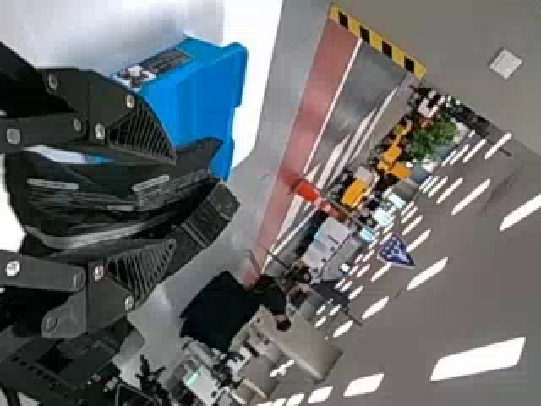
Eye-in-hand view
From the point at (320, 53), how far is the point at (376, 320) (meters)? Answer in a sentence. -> A straight line from the point at (320, 53) to the point at (376, 320) would be 4.07 m long.
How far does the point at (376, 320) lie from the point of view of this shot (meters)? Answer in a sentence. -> The z-distance from the camera to the point at (376, 320) is 5.40 m.
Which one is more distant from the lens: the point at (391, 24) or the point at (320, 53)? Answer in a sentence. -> In terms of distance to the camera, between the point at (391, 24) and the point at (320, 53) the larger belongs to the point at (320, 53).
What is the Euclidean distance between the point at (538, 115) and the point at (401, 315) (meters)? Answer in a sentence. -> The distance from the point at (538, 115) to the point at (401, 315) is 3.47 m.
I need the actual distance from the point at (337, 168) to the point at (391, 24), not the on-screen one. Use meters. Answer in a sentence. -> In the real scene, the point at (337, 168) and the point at (391, 24) are separated by 4.50 m, point to point.
